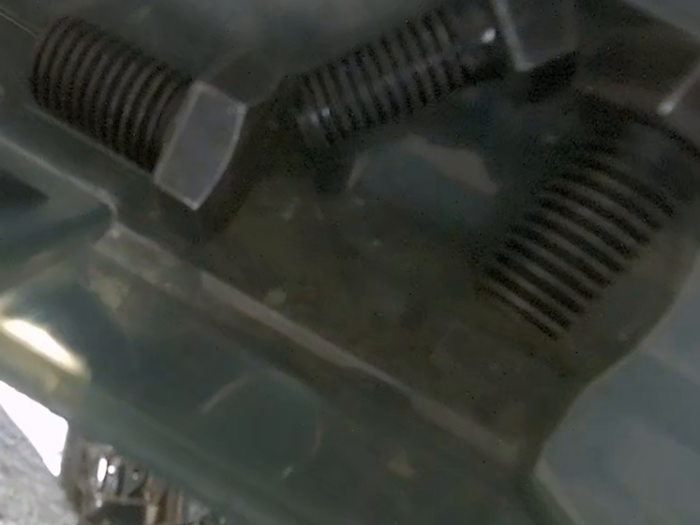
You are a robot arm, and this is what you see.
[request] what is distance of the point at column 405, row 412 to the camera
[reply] Maybe 10.8 centimeters.
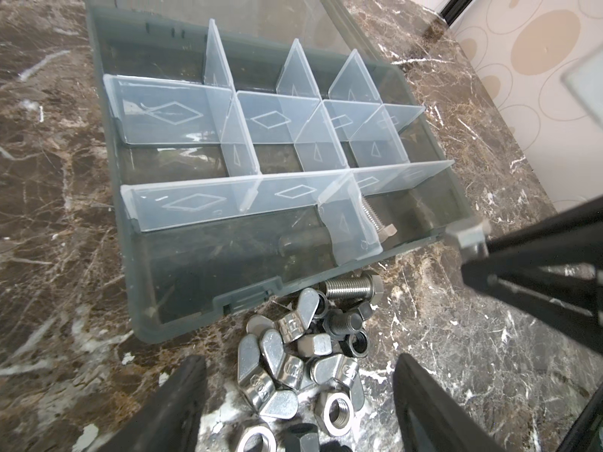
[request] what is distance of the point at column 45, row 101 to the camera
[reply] Maybe 17.2 centimeters.
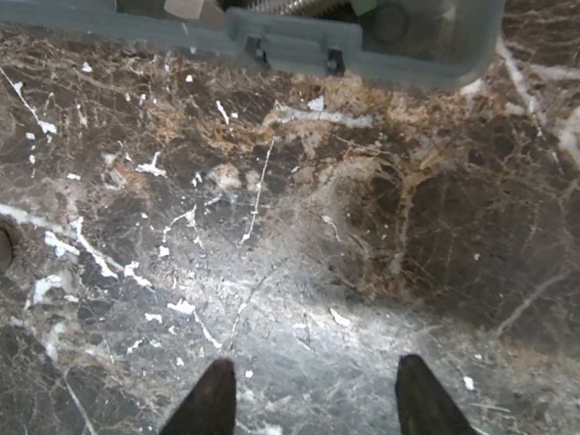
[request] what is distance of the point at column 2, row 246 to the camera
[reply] Maybe 18.6 centimeters.
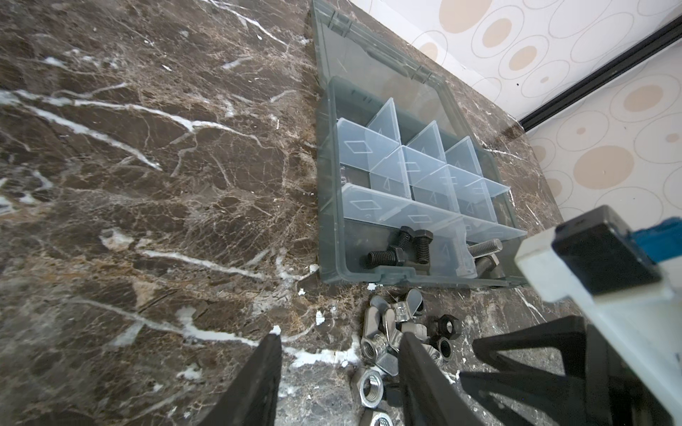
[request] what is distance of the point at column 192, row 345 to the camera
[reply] Maybe 15.4 centimeters.
